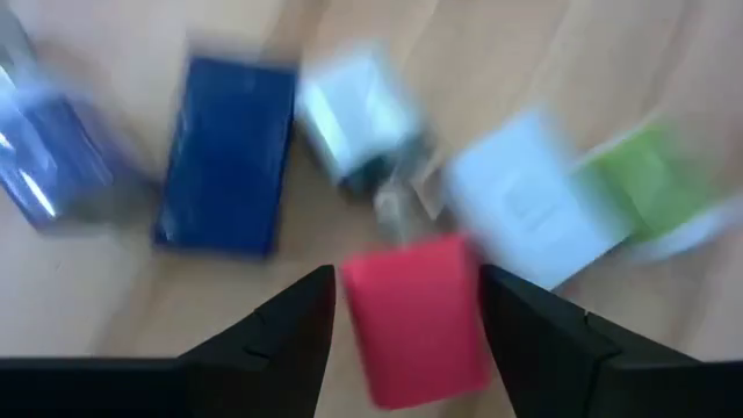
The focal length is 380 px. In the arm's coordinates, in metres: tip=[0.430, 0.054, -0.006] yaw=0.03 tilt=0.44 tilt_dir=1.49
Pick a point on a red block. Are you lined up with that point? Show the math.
Red block: at (419, 314)
Going straight down, the gripper lands at: (409, 277)
Error right in the picture ~ 0.000 m
Error up in the picture ~ -0.007 m
Picture right, in the arm's axes = (cos(yaw), sin(yaw)) = (cos(0.03), sin(0.03)) = (1.000, 0.030)
Picture up, in the arm's axes = (-sin(yaw), cos(yaw)) = (-0.030, 1.000)
Move = error right * picture right + error up * picture up = 0.000 * (1.000, 0.030) + (-0.007) * (-0.030, 1.000) = (0.000, -0.007) m
New position = tip + move = (0.430, 0.054) + (0.000, -0.007) = (0.430, 0.047) m
Length of the move = sqrt(0.000**2 + (-0.007)**2) = 0.007 m
Lined up (within 0.02 m)? 0.007 < 0.02, so yes
